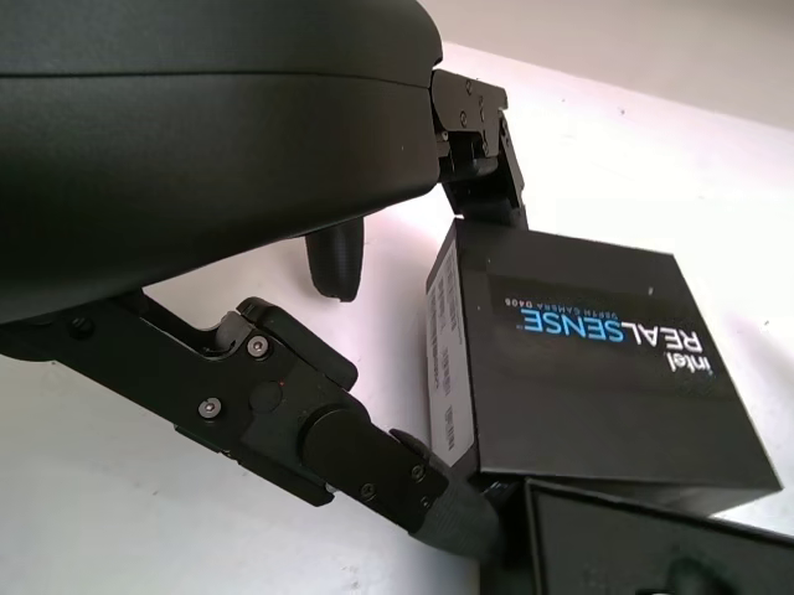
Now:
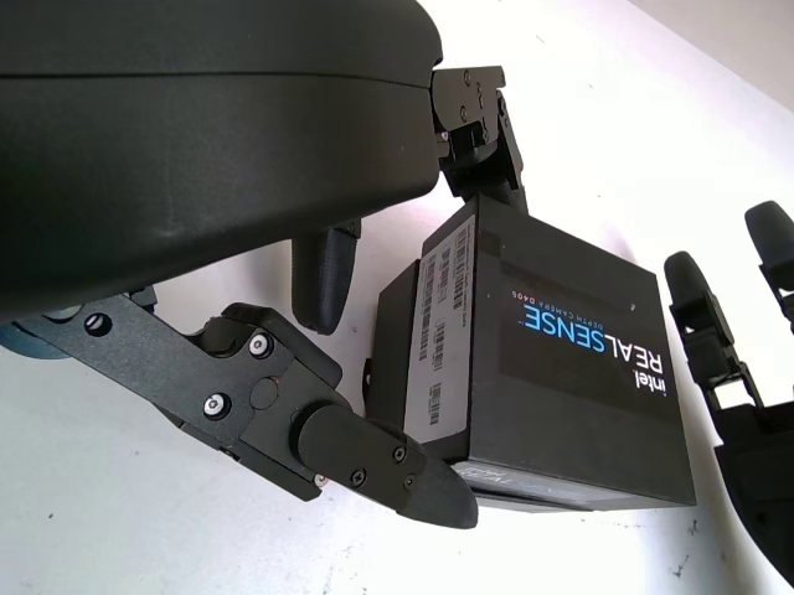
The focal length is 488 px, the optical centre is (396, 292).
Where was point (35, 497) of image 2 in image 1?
out of view
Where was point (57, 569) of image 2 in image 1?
out of view
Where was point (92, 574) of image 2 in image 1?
out of view
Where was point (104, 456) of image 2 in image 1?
out of view
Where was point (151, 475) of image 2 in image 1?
out of view
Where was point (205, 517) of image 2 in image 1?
out of view
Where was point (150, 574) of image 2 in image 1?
out of view
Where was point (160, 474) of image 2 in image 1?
out of view
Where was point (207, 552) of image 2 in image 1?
out of view
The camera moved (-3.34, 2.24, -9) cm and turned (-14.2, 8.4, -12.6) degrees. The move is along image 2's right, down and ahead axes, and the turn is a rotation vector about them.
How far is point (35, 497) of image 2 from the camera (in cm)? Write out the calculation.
Match in image 1: out of view, so can't triangulate
Depth by eye: about 13.9 cm
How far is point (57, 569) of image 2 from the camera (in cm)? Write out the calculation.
Match in image 1: out of view, so can't triangulate
Depth by eye: about 13.5 cm
